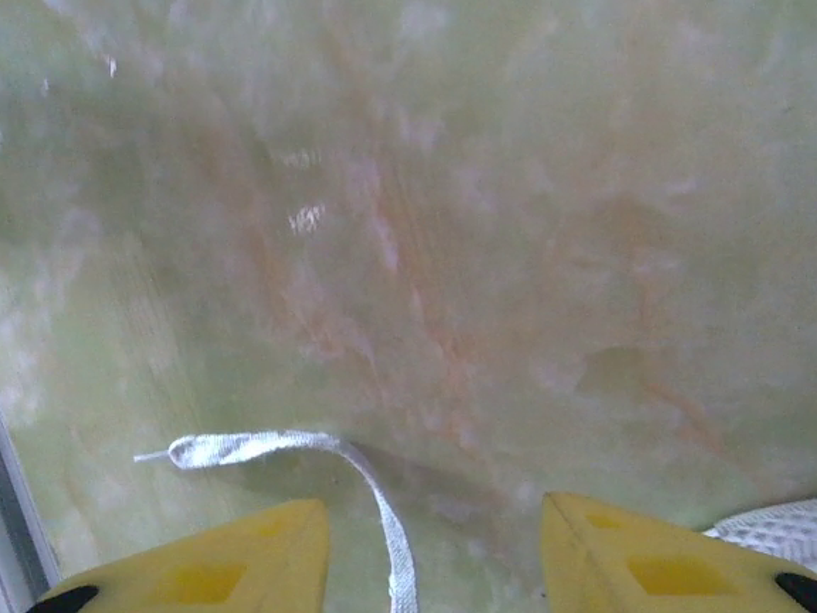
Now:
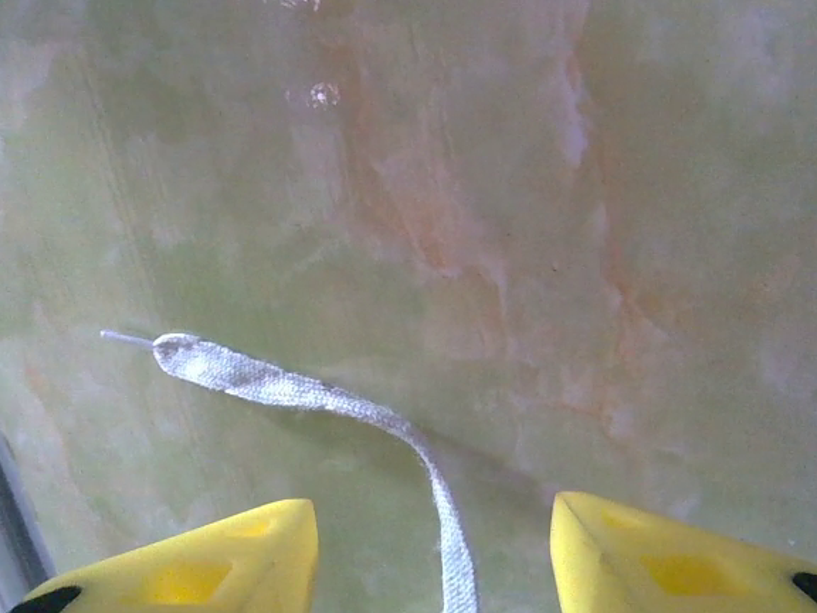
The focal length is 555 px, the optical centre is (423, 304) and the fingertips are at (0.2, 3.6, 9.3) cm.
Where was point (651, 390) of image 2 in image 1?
[478, 409]
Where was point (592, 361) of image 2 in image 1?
[436, 396]
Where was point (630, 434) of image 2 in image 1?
[474, 444]
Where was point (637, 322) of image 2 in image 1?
[456, 363]
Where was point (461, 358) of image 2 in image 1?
[357, 411]
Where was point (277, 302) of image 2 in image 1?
[236, 396]
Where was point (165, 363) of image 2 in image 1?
[179, 462]
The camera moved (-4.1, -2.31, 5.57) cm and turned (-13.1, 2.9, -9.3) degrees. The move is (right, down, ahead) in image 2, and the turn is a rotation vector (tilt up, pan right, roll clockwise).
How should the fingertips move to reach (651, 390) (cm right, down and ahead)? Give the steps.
In image 1: (478, 409)
Lens distortion: small
Corrected for the turn = (478, 409) rotated by (13.1, -2.9, 9.3) degrees = (442, 286)
Parallax in x = 442 - 651 = -209 px
Pixels from centre = 442 - 423 = 19 px
Depth = (focal length × move right - pixels from centre × move ahead) / parallax = (555 × (-4.1) - 19 × 5.57) / (-209) = (-2275.5 - 105.83) / (-209) = -2381.33 / (-209) = 11.4 cm
Right of the camera = (x - centre x) × depth / focal length = (651 - 423) × 11.4 / 555 = 4.7 cm
Down from the camera = (y - centre y) × depth / focal length = (390 - 304) × 11.4 / 555 = 1.8 cm
Offset = (right, down, depth) - fingertips = (4.7, 1.8, 11.4) - (0.2, 3.6, 9.3) = (4.5, -1.8, 2.1) cm
Is that point where the fingertips would close? no
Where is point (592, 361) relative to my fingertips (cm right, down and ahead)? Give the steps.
In image 1: (436, 396)
Lens distortion: small
Corrected for the turn = (436, 396) rotated by (13.1, -2.9, 9.3) degrees = (403, 267)
Parallax in x = 403 - 592 = -189 px
Pixels from centre = 403 - 423 = -20 px
Depth = (focal length × move right - pixels from centre × move ahead) / parallax = (555 × (-4.1) - (-20) × 5.57) / (-189) = (-2275.5 - (-111.4)) / (-189) = -2164.1 / (-189) = 11.5 cm
Right of the camera = (x - centre x) × depth / focal length = (592 - 423) × 11.5 / 555 = 3.5 cm
Down from the camera = (y - centre y) × depth / focal length = (361 - 304) × 11.5 / 555 = 1.2 cm
Offset = (right, down, depth) - fingertips = (3.5, 1.2, 11.5) - (0.2, 3.6, 9.3) = (3.3, -2.4, 2.2) cm
Is that point where the fingertips would close? no
